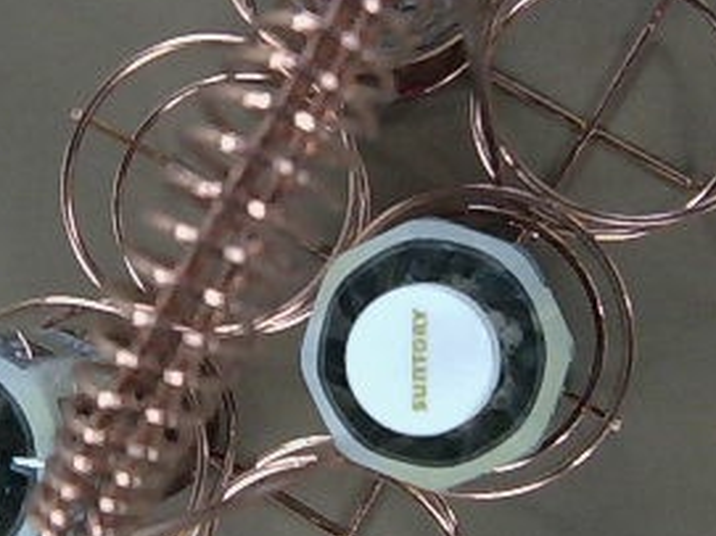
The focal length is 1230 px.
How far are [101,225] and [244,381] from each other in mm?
80

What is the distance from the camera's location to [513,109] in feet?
1.50

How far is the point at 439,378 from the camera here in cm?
25.5

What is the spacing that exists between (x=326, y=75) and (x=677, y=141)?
0.24 meters

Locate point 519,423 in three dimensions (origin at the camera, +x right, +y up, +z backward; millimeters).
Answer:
(35, -34, -274)

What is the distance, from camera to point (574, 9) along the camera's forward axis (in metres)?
0.46

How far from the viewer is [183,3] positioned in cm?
46.0

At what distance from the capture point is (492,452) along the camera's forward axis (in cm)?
27.3

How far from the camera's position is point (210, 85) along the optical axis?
0.46m

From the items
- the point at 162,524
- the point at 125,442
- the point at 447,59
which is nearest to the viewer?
the point at 125,442

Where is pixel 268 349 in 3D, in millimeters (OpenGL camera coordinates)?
(-33, -30, -453)

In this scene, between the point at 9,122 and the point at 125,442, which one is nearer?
the point at 125,442

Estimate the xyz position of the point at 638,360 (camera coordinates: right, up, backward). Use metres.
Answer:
(0.100, -0.033, -0.450)

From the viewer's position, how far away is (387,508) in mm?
449

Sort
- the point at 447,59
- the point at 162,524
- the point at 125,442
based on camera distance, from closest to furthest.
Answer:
the point at 125,442
the point at 162,524
the point at 447,59

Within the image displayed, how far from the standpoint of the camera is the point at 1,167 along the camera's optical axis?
0.46m

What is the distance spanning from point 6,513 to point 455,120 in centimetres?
24.8

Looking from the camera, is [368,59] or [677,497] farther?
[677,497]

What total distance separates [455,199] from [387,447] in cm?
18.5

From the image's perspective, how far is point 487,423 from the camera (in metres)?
0.28

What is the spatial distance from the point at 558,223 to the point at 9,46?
216 millimetres

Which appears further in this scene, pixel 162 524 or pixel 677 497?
pixel 677 497
